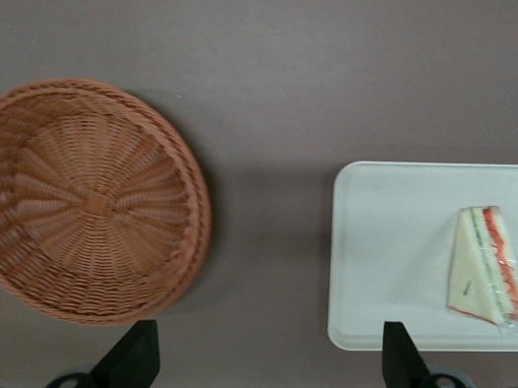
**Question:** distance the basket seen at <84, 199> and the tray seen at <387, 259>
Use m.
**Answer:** roughly 0.396 metres

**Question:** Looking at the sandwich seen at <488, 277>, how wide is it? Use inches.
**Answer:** My estimate is 3.3 inches.

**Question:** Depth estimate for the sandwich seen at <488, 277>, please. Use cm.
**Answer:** 43.7 centimetres, roughly.

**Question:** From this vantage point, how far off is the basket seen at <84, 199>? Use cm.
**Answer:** About 47.6 centimetres from the camera.

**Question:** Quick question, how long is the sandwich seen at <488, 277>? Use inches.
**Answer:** Roughly 5.6 inches at its longest.

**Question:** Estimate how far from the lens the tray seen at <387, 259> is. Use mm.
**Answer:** The depth is 508 millimetres.

